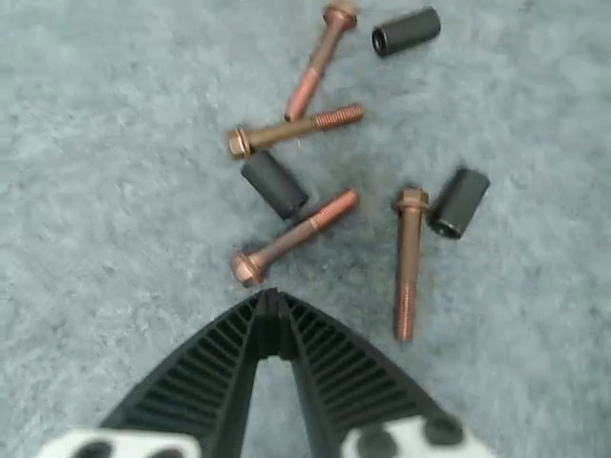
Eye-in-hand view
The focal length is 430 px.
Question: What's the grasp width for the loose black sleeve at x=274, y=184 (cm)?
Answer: 1.8 cm

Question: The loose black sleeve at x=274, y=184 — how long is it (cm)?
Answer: I make the loose black sleeve at x=274, y=184 about 3.6 cm.

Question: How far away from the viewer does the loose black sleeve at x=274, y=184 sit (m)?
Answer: It's roughly 0.214 m from the lens.

